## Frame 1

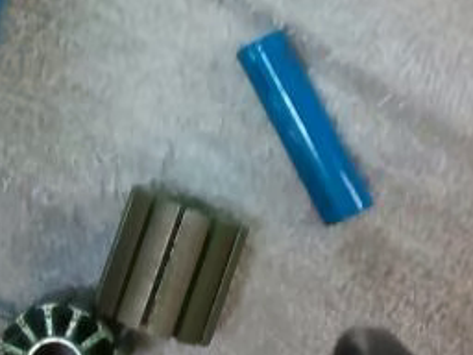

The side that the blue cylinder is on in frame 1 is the right.
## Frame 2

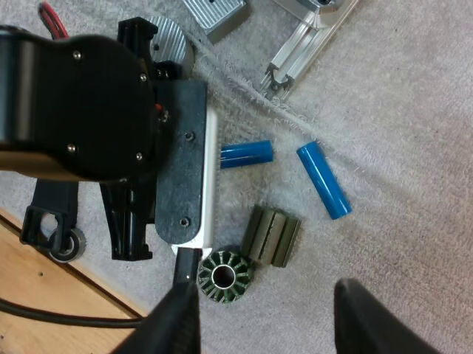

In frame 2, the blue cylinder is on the right.
